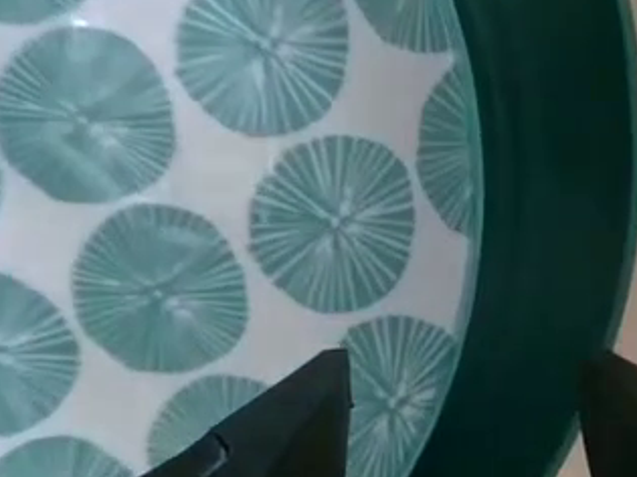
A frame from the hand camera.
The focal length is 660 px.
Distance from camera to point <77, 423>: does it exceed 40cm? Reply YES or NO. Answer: NO
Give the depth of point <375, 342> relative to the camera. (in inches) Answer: 5.6in
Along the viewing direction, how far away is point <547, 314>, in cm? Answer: 12.4cm
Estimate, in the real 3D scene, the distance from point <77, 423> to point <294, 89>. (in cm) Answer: 8.5cm
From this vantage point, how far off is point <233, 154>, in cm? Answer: 14.6cm
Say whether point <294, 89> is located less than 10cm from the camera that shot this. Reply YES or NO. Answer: NO
